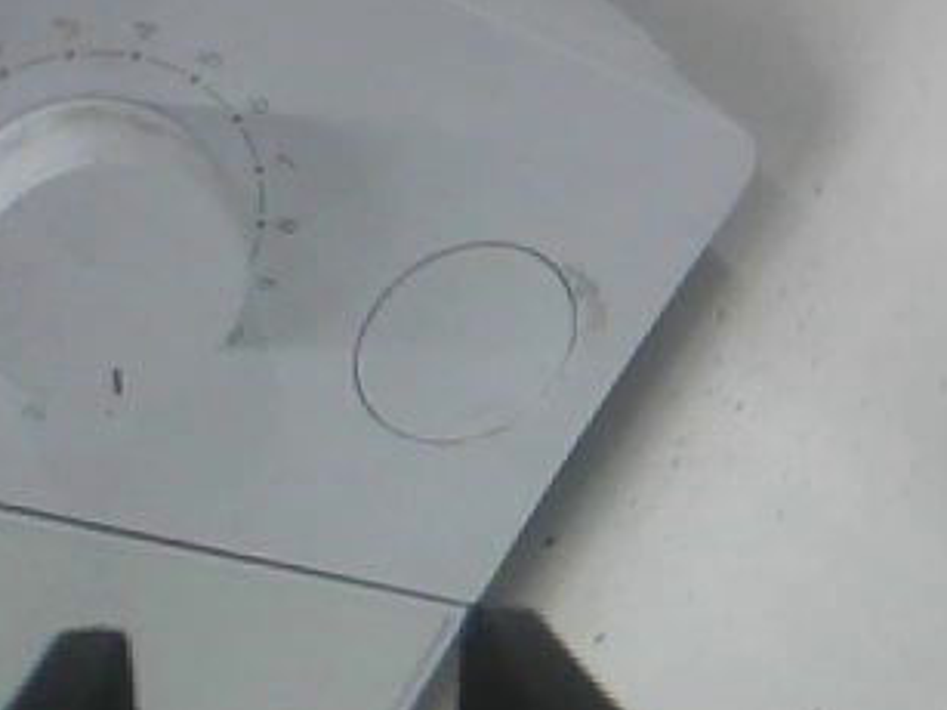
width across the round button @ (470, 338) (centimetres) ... 3.4
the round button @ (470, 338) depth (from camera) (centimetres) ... 22.8
